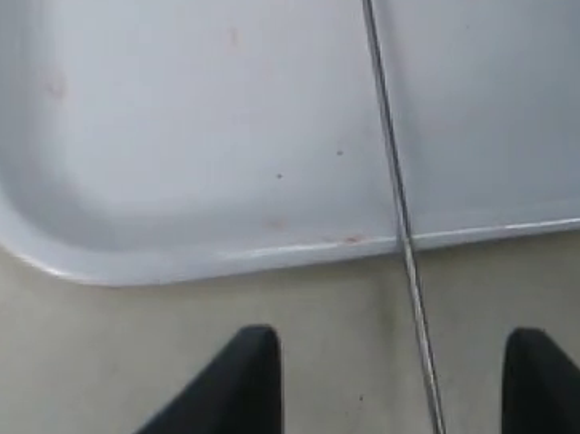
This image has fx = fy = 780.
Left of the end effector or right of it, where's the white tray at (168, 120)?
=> left
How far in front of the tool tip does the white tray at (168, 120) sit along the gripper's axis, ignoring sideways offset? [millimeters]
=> 66 mm
